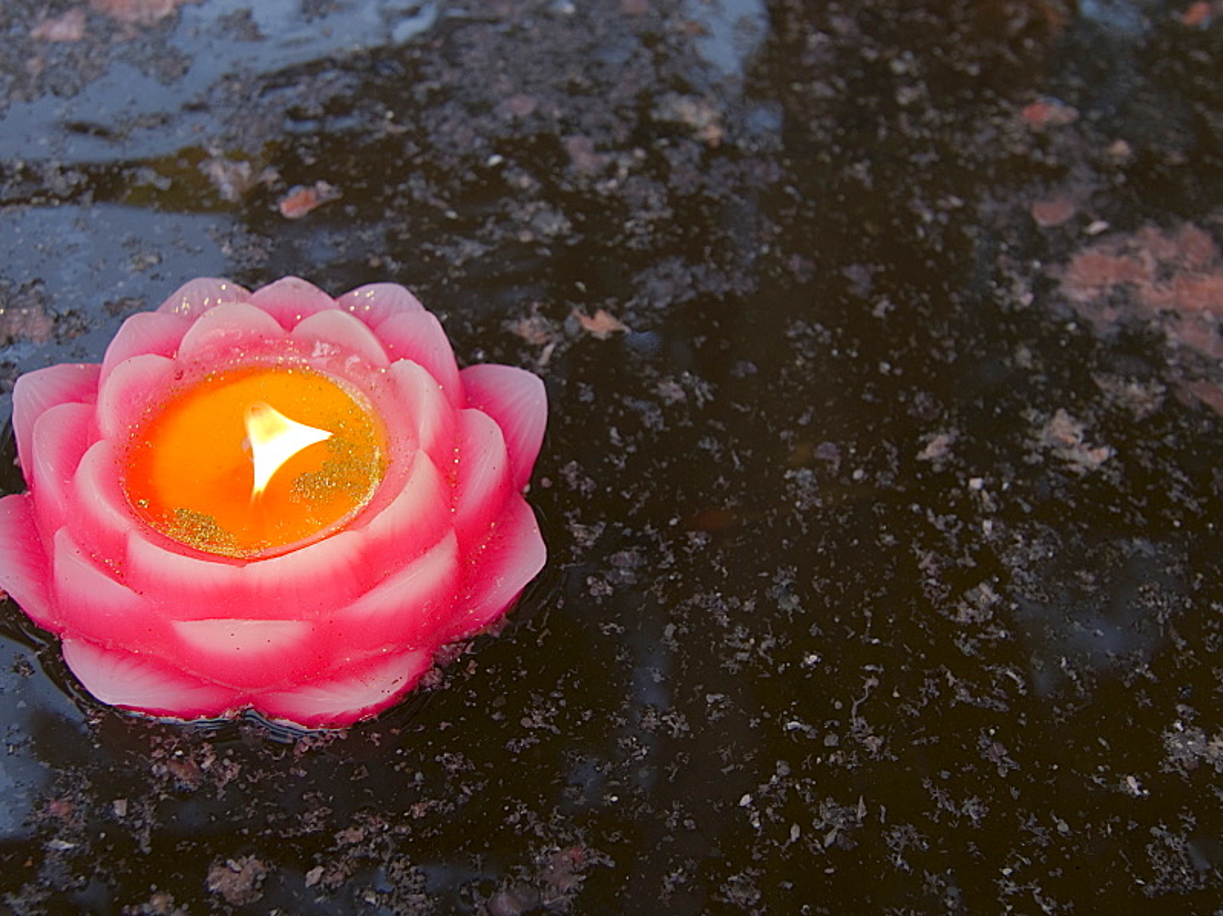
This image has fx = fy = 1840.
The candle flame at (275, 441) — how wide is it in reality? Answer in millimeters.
Approximately 11 mm.
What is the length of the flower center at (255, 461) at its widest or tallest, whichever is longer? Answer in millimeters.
About 46 mm.
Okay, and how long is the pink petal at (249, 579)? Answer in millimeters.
My estimate is 39 mm.
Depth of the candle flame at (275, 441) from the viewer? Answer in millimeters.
Its depth is about 315 mm.
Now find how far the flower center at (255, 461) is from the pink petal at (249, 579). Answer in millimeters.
Approximately 26 mm.
